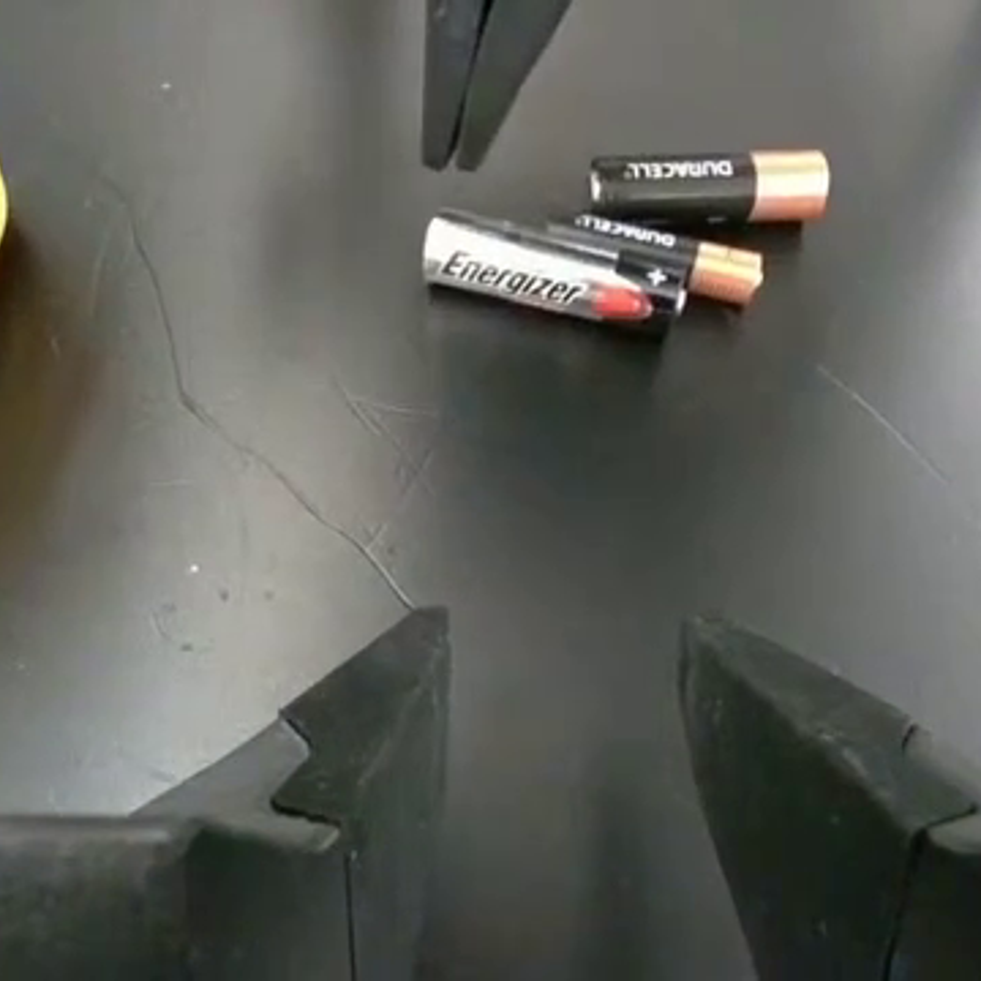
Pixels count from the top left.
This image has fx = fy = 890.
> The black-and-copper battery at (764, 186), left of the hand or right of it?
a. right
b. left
a. right
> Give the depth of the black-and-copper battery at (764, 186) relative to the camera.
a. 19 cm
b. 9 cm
a. 19 cm
